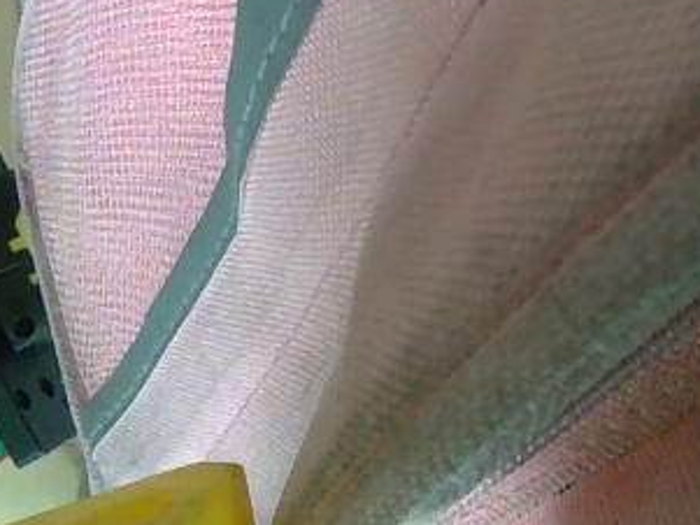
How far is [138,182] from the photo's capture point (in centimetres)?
17.2

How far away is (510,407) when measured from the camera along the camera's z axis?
8.0 cm

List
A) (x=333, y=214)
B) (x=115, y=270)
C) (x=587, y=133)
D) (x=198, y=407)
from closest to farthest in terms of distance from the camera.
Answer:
(x=587, y=133) < (x=333, y=214) < (x=198, y=407) < (x=115, y=270)

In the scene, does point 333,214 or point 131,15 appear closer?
point 333,214

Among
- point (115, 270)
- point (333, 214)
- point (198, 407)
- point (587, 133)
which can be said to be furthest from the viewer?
point (115, 270)

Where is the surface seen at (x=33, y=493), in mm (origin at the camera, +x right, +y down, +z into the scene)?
(-235, 172, 746)

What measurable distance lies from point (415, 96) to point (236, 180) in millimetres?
42

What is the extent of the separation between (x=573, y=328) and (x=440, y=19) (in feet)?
0.14

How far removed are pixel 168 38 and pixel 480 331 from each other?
0.312ft

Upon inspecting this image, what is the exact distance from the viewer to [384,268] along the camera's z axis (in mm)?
101

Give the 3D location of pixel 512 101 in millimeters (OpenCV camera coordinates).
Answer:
(15, -15, 85)

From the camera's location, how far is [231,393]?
148mm

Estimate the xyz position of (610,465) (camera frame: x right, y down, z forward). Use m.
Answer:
(0.026, 0.020, 0.091)

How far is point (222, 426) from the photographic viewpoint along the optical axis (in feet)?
0.50

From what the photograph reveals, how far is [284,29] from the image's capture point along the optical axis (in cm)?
12.5

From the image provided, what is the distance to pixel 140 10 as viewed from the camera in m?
0.16

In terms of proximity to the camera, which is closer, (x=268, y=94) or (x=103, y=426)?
(x=268, y=94)

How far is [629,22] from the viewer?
72mm

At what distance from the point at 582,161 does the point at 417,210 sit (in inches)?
1.04

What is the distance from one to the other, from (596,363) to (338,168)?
53mm

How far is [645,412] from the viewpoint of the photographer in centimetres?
8.4

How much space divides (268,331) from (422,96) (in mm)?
48
